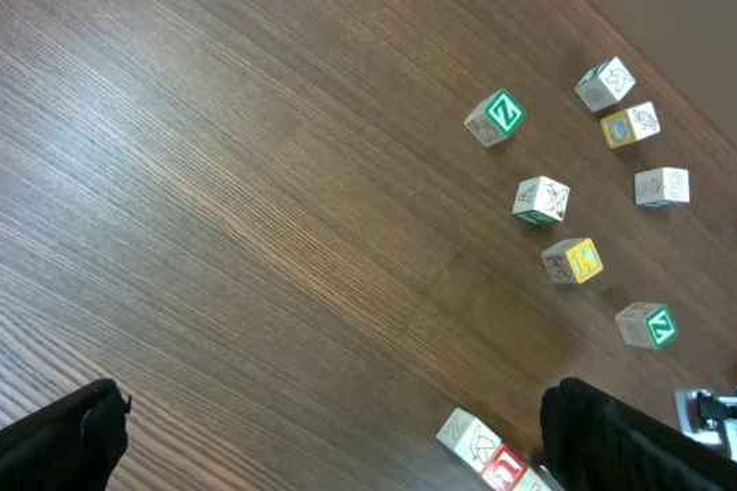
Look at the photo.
- If a loop walks image rows from top to bottom, which of the pale cube at (x=541, y=195) or the neighbour cube at (x=608, y=81) does it hit last? Return JSON.
- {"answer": "the pale cube"}
- To slide the pale cube at (x=541, y=195) toward the centre of the photo, which side of it should I push, right or left? Return JSON.
- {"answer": "right"}
